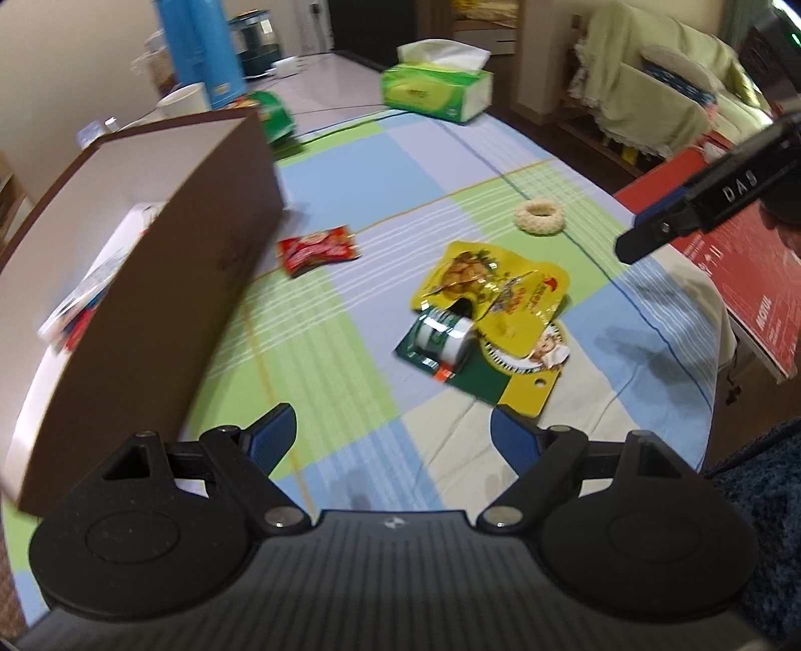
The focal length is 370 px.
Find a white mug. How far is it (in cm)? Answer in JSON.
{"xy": [187, 100], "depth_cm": 46.7}
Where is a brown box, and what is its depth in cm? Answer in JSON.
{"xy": [131, 376], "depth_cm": 18.6}
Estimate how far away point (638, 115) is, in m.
1.348
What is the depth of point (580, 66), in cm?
150.0
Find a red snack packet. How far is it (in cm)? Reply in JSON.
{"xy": [313, 249], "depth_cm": 30.8}
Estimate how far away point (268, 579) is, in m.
0.043
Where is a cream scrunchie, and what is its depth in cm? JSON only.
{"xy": [538, 216], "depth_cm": 34.0}
